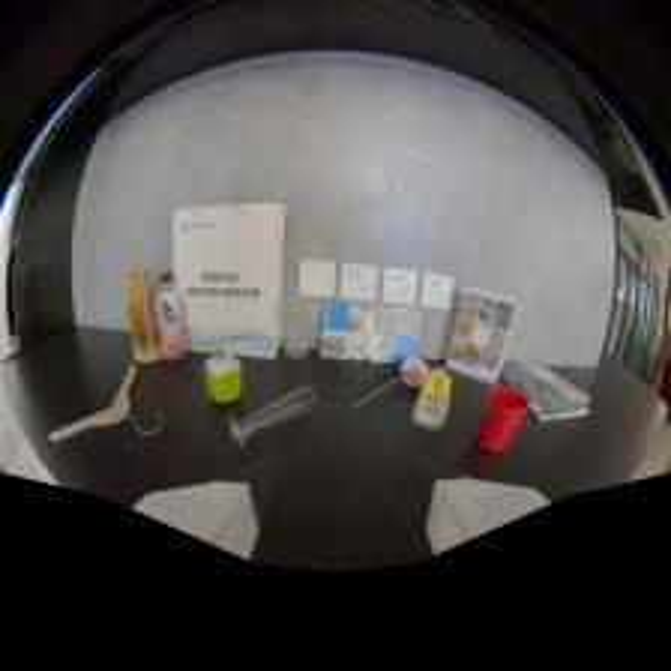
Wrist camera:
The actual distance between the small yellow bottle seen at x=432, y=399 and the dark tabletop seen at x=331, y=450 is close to 0.179 m.
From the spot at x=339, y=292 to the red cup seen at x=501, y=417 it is 0.456 m.
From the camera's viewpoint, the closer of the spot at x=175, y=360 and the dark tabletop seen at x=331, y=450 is the dark tabletop seen at x=331, y=450.
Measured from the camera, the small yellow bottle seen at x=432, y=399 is 0.391 m away.
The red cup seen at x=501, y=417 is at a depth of 0.314 m.
